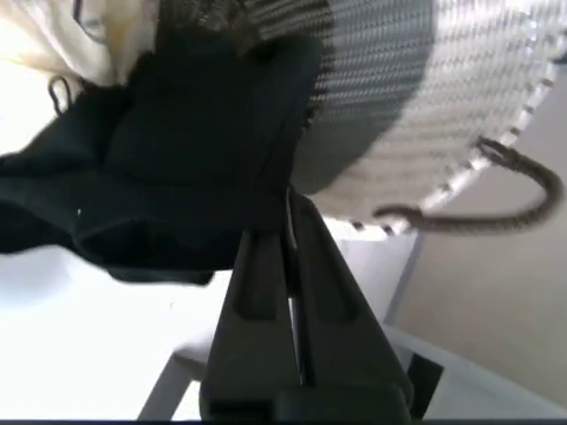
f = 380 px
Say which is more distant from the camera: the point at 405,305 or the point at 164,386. the point at 405,305
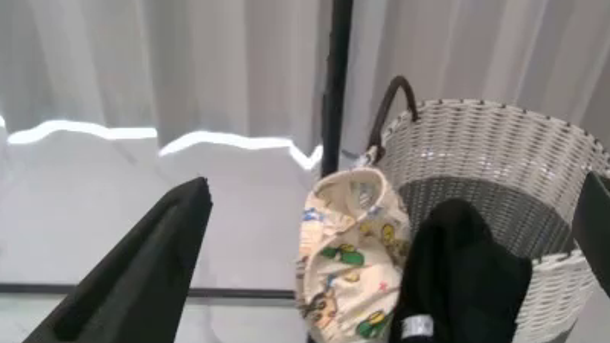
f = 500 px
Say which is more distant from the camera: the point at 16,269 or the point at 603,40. the point at 603,40
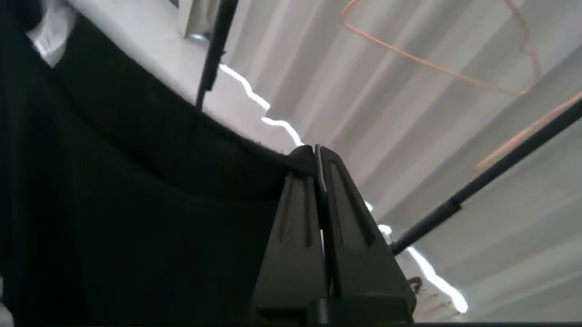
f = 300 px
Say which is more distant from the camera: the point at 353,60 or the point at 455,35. the point at 353,60
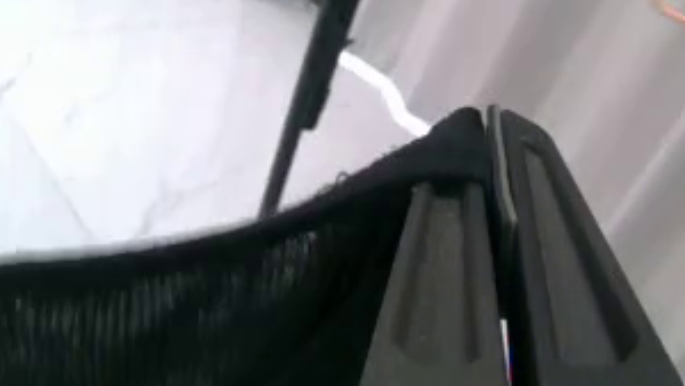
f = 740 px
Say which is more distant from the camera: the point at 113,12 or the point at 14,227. the point at 113,12
